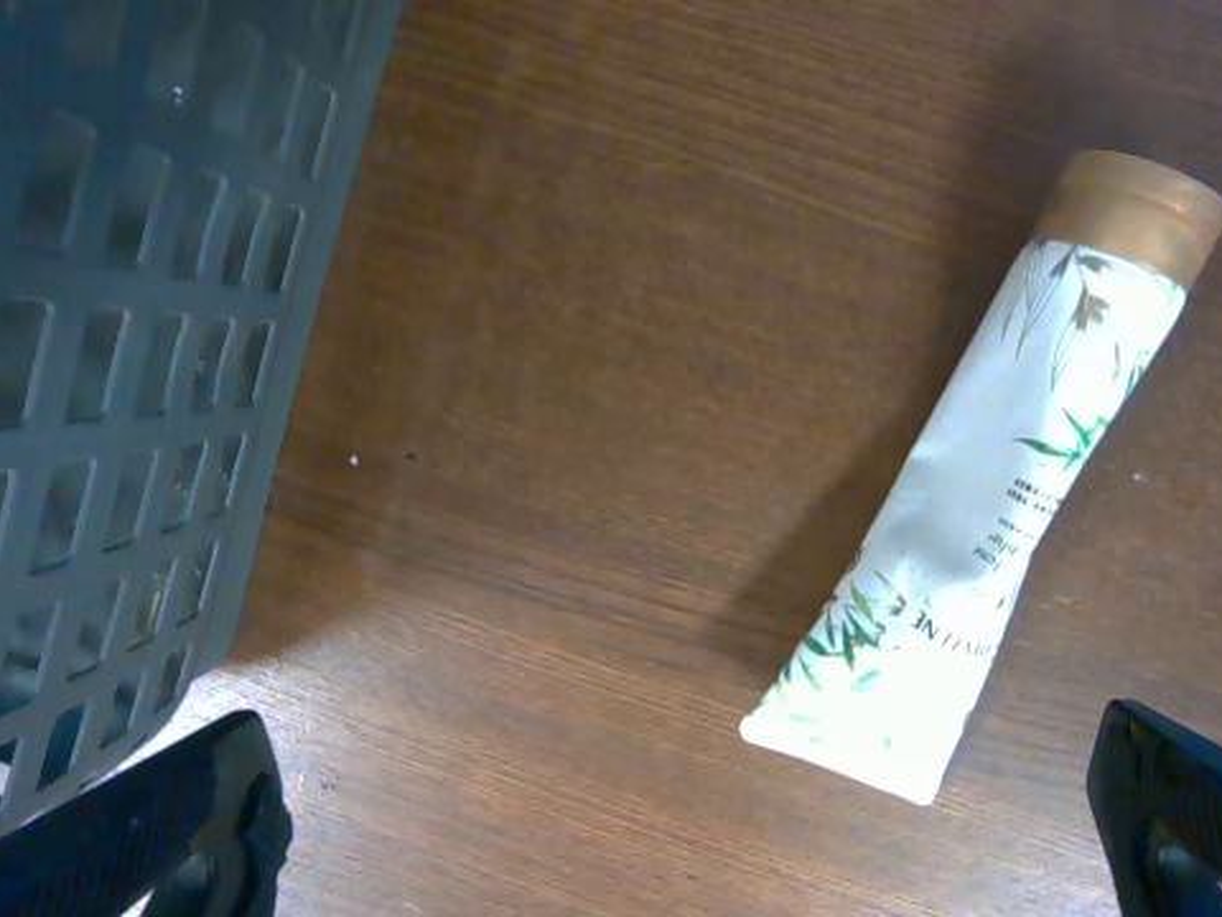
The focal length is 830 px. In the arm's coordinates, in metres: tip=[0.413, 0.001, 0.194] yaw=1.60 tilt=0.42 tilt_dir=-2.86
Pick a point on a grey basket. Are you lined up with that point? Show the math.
Grey basket: pixel (118, 138)
Going straight down, the gripper lands at: (747, 527)
Error right in the image ≈ -0.130 m
Error up in the image ≈ 0.096 m
Image right, in the arm's axes = (cos(yaw), sin(yaw)) = (cos(1.60), sin(1.60)) = (-0.029, 1.000)
Image up, in the arm's axes = (-sin(yaw), cos(yaw)) = (-1.000, -0.029)
Move = error right × image right + error up × image up = -0.130 × (-0.029, 1.000) + 0.096 × (-1.000, -0.029) = (-0.092, -0.133) m
Goal = tip + move = (0.413, 0.001) + (-0.092, -0.133) = (0.321, -0.132) m
Length of the move = √((-0.092)² + (-0.133)²) = 0.162 m
Lined up (within 0.02 m)? 0.162 ≥ 0.02, so no
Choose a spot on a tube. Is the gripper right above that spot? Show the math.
Tube: pixel (866, 709)
Going straight down, the gripper lands at: (747, 527)
Error right in the image ≈ 0.039 m
Error up in the image ≈ -0.054 m
Image right, in the arm's axes = (cos(yaw), sin(yaw)) = (cos(1.60), sin(1.60)) = (-0.029, 1.000)
Image up, in the arm's axes = (-sin(yaw), cos(yaw)) = (-1.000, -0.029)
Move = error right × image right + error up × image up = 0.039 × (-0.029, 1.000) + (-0.054) × (-1.000, -0.029) = (0.053, 0.041) m
Goal = tip + move = (0.413, 0.001) + (0.053, 0.041) = (0.466, 0.042) m
Length of the move = √(0.053² + 0.041²) = 0.067 m
Lined up (within 0.02 m)? 0.067 ≥ 0.02, so no
